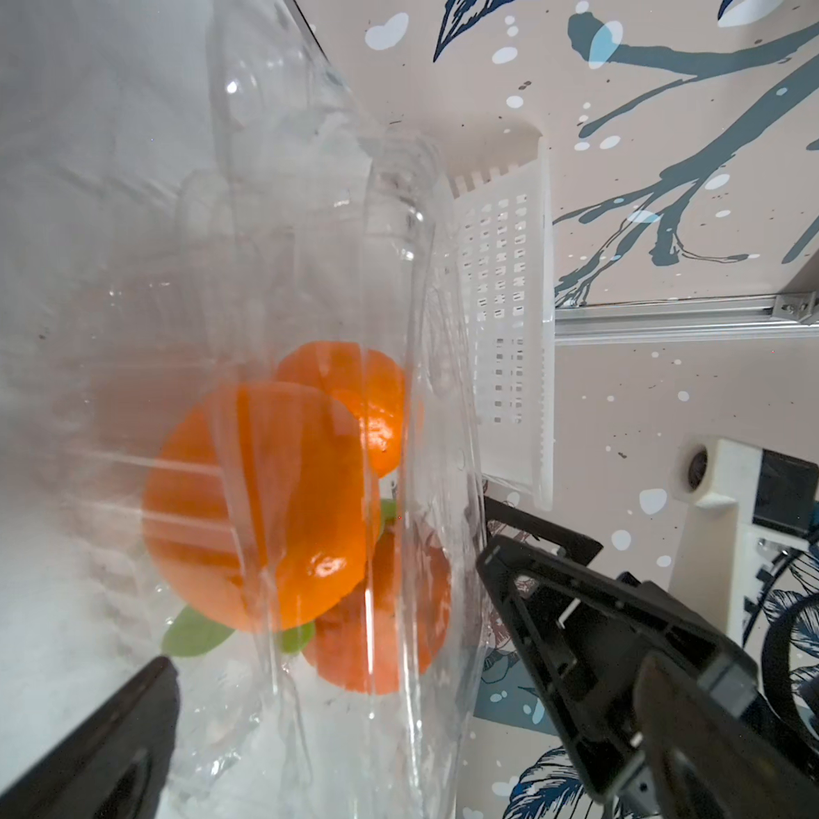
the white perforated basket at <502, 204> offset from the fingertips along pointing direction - 325 millimeters
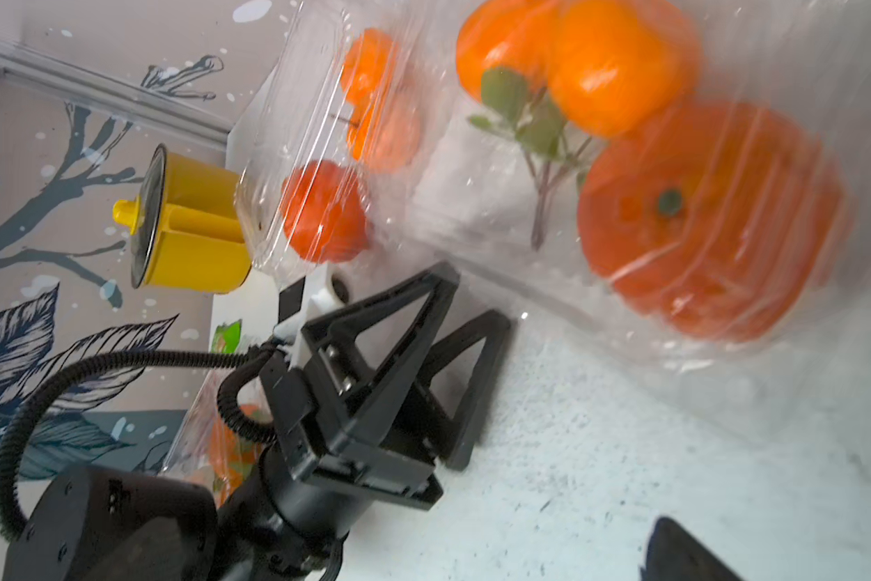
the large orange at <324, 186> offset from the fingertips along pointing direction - 272 millimeters
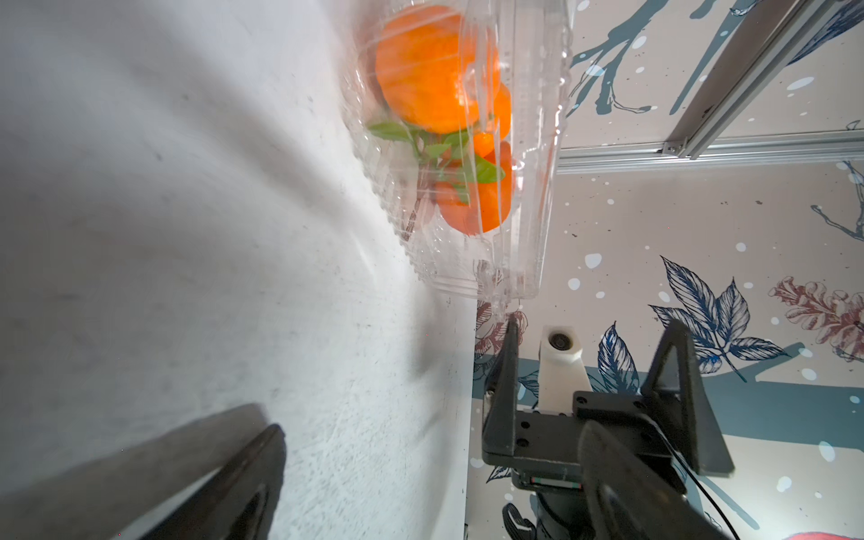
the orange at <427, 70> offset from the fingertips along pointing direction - 65 millimeters
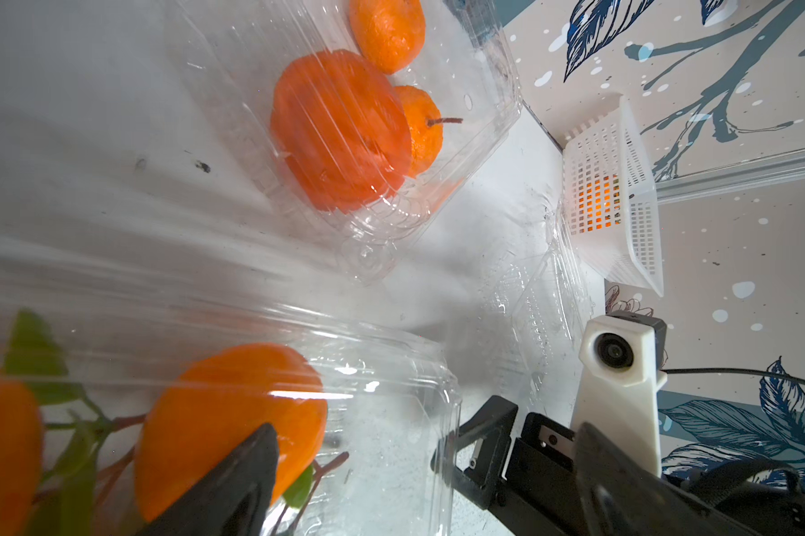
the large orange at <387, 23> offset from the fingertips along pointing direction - 197 millimeters
